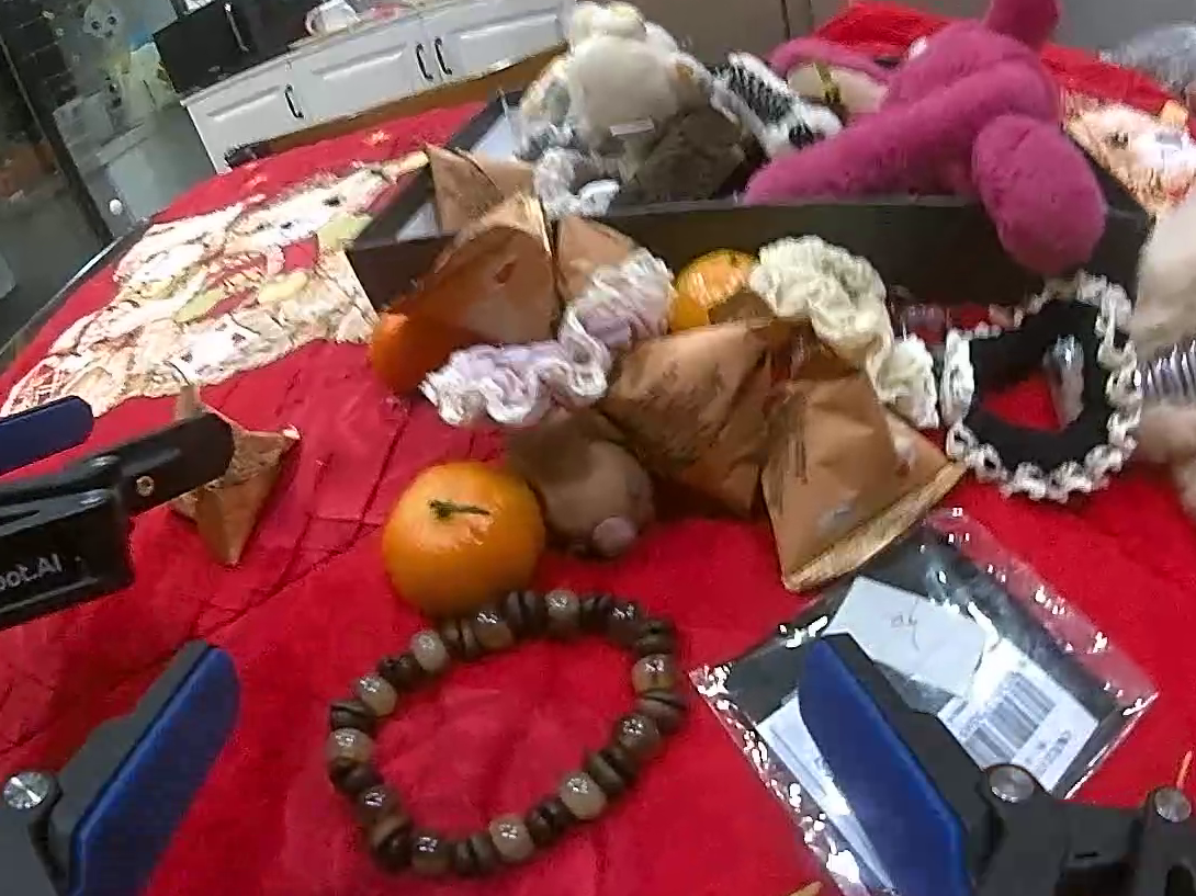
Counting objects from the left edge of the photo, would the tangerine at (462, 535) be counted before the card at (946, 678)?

Yes.

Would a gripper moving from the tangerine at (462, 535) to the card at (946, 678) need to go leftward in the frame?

No.

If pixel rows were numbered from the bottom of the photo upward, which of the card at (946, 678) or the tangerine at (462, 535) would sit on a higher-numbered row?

The tangerine.

